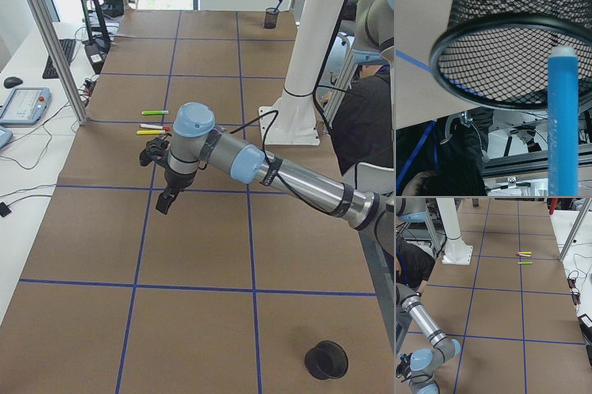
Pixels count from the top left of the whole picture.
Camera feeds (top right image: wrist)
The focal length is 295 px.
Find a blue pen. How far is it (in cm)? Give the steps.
Position in the image: (562, 147)
Endpoints: (547, 138), (577, 138)
Size in pixels = 577 − 547 = 30 px
Physical size ≈ 1.3 cm
Depth = focal length × physical size ÷ size in pixels = 295 × 1.3 ÷ 30 = 12.8 cm
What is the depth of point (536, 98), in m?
0.188
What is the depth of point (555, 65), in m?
0.127
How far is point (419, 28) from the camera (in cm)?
27.4
